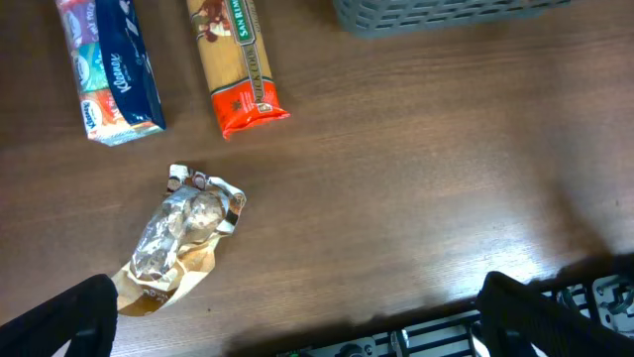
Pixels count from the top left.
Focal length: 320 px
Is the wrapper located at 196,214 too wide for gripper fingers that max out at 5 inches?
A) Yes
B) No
B
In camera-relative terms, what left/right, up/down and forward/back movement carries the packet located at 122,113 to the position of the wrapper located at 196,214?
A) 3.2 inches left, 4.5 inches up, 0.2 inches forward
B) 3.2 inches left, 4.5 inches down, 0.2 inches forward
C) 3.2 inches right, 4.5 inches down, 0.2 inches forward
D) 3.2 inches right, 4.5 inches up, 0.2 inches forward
C
